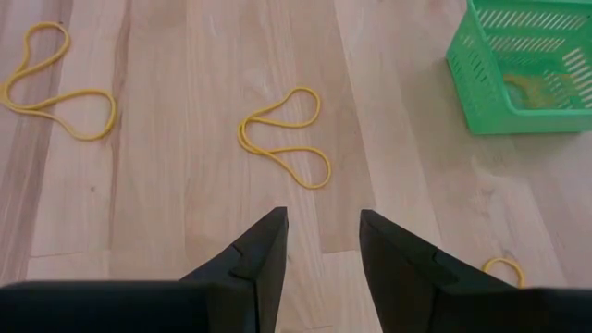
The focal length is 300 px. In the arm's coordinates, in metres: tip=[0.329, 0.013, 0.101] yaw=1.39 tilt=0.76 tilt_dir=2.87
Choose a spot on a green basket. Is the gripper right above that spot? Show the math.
Green basket: at (519, 55)
Where the gripper would land: (299, 254)
Error right in the image ≈ 0.223 m
Error up in the image ≈ 0.195 m
Image right, in the arm's axes = (cos(yaw), sin(yaw)) = (cos(1.39), sin(1.39)) = (0.180, 0.984)
Image up, in the arm's axes = (-sin(yaw), cos(yaw)) = (-0.984, 0.180)
Move = error right × image right + error up × image up = 0.223 × (0.180, 0.984) + 0.195 × (-0.984, 0.180) = (-0.152, 0.255) m
Target = tip + move = (0.329, 0.013) + (-0.152, 0.255) = (0.177, 0.268) m
Length of the move = √((-0.152)² + 0.255²) = 0.297 m
Lined up (within 0.02 m)? 0.297 ≥ 0.02, so no
